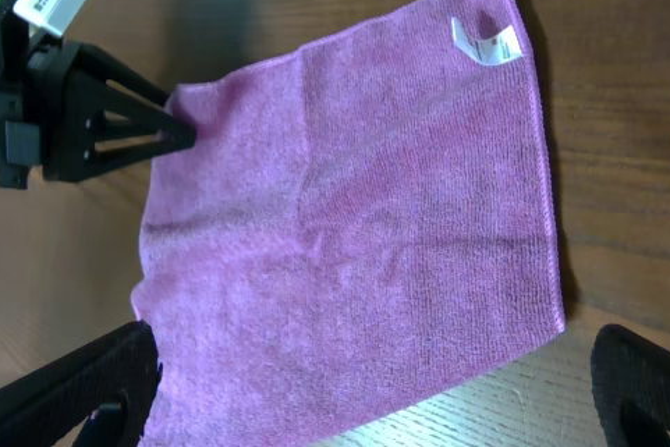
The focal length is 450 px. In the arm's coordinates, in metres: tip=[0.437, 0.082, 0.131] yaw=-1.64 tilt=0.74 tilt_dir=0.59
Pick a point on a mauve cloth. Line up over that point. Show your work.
Mauve cloth: pixel (350, 263)
Spot straight below the gripper: (511, 301)
Gap right in the picture ≈ -0.089 m
Gap up in the picture ≈ 0.017 m
Picture right, in the arm's axes = (cos(yaw), sin(yaw)) = (cos(-1.64), sin(-1.64)) = (-0.069, -0.998)
Picture up, in the arm's axes = (-sin(yaw), cos(yaw)) = (0.998, -0.069)
Move = gap right × picture right + gap up × picture up = -0.089 × (-0.069, -0.998) + 0.017 × (0.998, -0.069) = (0.023, 0.088) m
Goal = tip + move = (0.437, 0.082) + (0.023, 0.088) = (0.460, 0.170) m
Distance to move = √(0.023² + 0.088²) = 0.091 m
Lined up before the move (within 0.02 m)? 0.091 ≥ 0.02, so no
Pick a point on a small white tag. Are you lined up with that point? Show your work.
Small white tag: pixel (495, 50)
Spot straight below the gripper: (511, 301)
Gap right in the picture ≈ -0.003 m
Gap up in the picture ≈ 0.125 m
Picture right, in the arm's axes = (cos(yaw), sin(yaw)) = (cos(-1.64), sin(-1.64)) = (-0.069, -0.998)
Picture up, in the arm's axes = (-sin(yaw), cos(yaw)) = (0.998, -0.069)
Move = gap right × picture right + gap up × picture up = -0.003 × (-0.069, -0.998) + 0.125 × (0.998, -0.069) = (0.125, -0.006) m
Goal = tip + move = (0.437, 0.082) + (0.125, -0.006) = (0.562, 0.076) m
Distance to move = √(0.125² + (-0.006)²) = 0.125 m
Lined up (within 0.02 m)? 0.125 ≥ 0.02, so no
